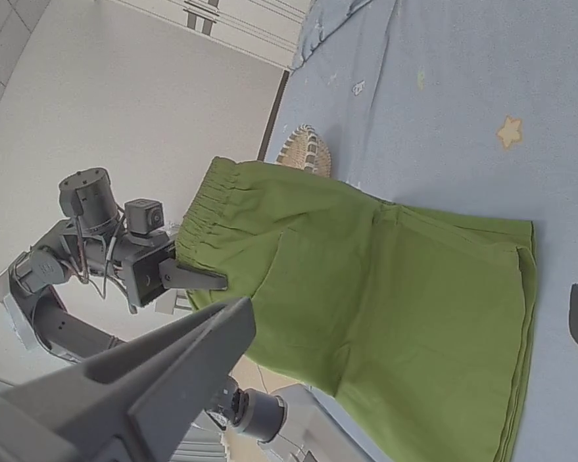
What's the depth of point (400, 355) in this frame? I need it in mm. Tell me briefly.
Answer: Estimated at 372mm.
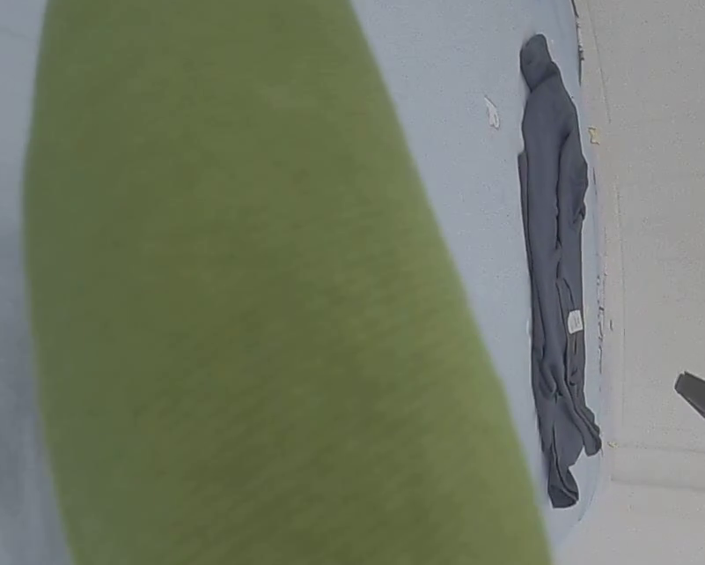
What's the depth of point (444, 152) in this frame? I need it in mm. Tell me briefly.
Answer: Estimated at 382mm.
